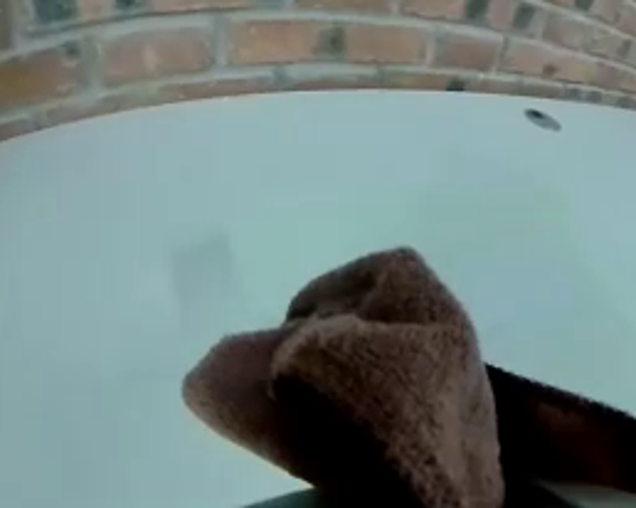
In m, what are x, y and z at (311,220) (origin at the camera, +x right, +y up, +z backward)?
(-0.005, 0.024, -0.280)

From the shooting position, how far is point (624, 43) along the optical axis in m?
0.478

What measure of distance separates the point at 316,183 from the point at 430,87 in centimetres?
27.4

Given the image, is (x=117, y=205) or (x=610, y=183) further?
(x=610, y=183)

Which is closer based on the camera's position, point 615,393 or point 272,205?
point 615,393

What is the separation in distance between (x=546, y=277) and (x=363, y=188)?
0.166 m

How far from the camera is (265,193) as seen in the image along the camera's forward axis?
0.976 feet

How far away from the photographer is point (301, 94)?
41.1cm

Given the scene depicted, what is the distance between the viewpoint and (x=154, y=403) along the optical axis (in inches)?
7.51

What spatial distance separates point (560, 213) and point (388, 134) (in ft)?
0.631

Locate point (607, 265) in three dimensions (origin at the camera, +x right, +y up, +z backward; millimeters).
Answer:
(257, -5, -266)

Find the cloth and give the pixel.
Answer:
[385,388]

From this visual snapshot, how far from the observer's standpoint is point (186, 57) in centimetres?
36.0

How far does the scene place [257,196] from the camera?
11.63 inches

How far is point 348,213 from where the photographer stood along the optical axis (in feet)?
0.943

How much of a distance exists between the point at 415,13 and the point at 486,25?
0.111 meters

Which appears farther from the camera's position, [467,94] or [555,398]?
[467,94]

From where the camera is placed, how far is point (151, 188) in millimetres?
298
